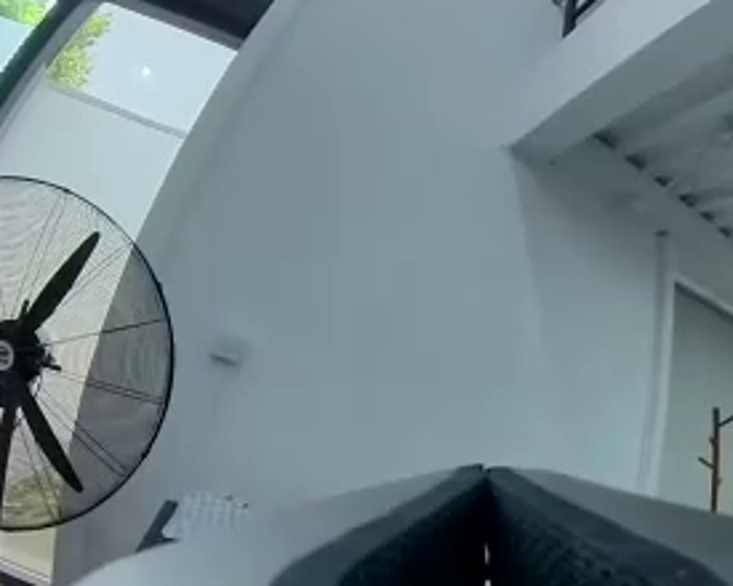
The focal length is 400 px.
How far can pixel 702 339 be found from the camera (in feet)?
7.392

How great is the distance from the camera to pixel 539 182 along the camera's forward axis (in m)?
1.853

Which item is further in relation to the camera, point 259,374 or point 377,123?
point 377,123

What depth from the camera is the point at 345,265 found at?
1546 mm

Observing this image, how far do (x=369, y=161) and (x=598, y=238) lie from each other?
51.64 inches

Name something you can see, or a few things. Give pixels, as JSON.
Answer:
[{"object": "fan", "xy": [19, 355]}]

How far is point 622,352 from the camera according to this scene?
1879 mm

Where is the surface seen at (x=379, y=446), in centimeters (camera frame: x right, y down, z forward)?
(3.5, 57.6, 149.4)

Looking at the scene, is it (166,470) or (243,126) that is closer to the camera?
(166,470)

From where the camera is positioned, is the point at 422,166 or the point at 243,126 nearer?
the point at 243,126

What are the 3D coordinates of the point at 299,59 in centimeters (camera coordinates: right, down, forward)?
(-32.3, -97.5, 159.6)

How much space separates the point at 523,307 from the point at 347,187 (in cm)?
94.2

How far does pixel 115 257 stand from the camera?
1205mm

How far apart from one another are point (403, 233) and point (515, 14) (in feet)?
5.331

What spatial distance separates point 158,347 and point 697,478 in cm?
324.2

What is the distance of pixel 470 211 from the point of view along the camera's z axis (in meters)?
1.721

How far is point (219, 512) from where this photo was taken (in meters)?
0.939

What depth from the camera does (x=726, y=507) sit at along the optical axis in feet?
7.208
